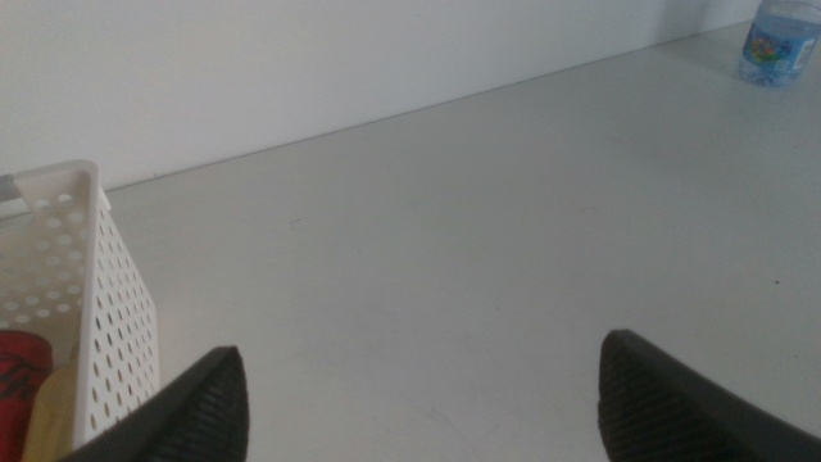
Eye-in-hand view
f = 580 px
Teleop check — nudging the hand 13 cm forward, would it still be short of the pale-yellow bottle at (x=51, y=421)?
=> Yes
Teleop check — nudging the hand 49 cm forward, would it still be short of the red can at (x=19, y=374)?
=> No
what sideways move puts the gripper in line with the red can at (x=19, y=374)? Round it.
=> Left: 0.26 m
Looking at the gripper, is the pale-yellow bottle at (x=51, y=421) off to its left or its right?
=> Left
